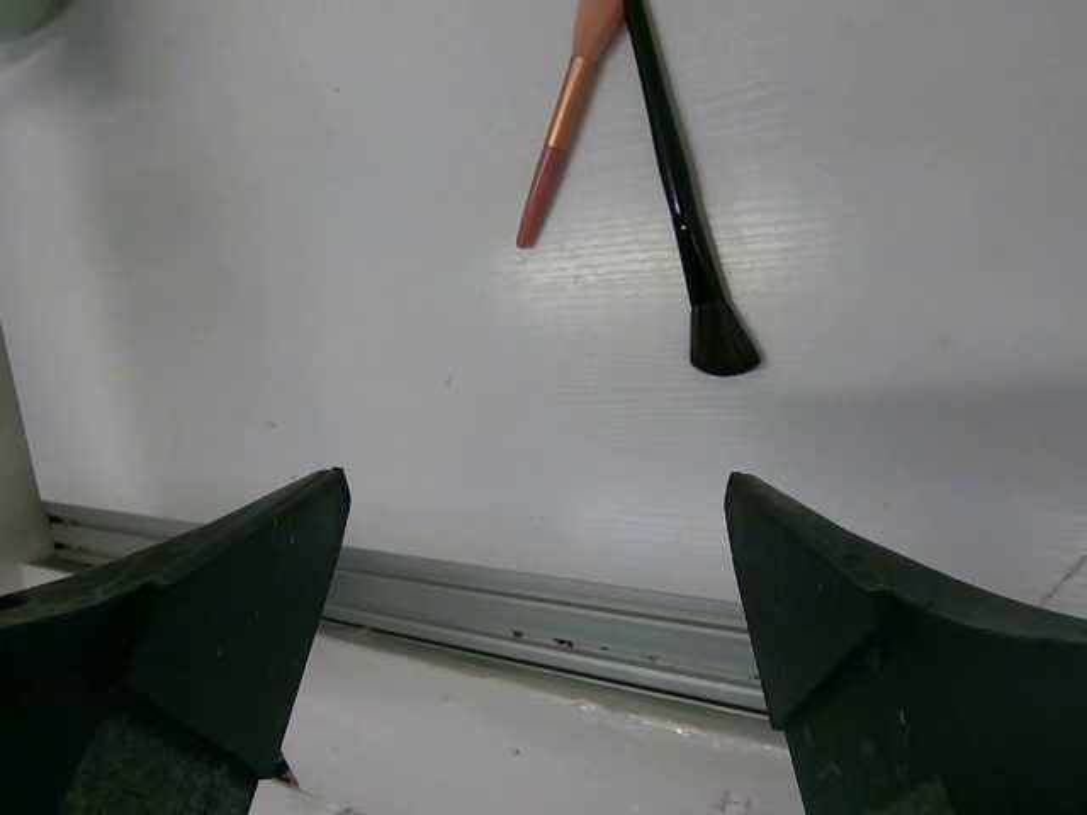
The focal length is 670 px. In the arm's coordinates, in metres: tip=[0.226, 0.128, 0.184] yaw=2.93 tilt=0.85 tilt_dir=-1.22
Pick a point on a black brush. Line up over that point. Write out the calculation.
Black brush: pixel (722, 348)
Spot straight below the gripper: (750, 388)
Gap right in the picture ≈ -0.011 m
Gap up in the picture ≈ 0.017 m
Picture right, in the arm's axes = (cos(yaw), sin(yaw)) = (cos(2.93), sin(2.93)) = (-0.978, 0.210)
Picture up, in the arm's axes = (-sin(yaw), cos(yaw)) = (-0.210, -0.978)
Move = gap right × picture right + gap up × picture up = -0.011 × (-0.978, 0.210) + 0.017 × (-0.210, -0.978) = (0.007, -0.019) m
Goal = tip + move = (0.226, 0.128) + (0.007, -0.019) = (0.233, 0.109) m
Length of the move = √(0.007² + (-0.019)²) = 0.02025 m
Lined up before the move (within 0.02 m)? 0.02025 ≥ 0.02, so no
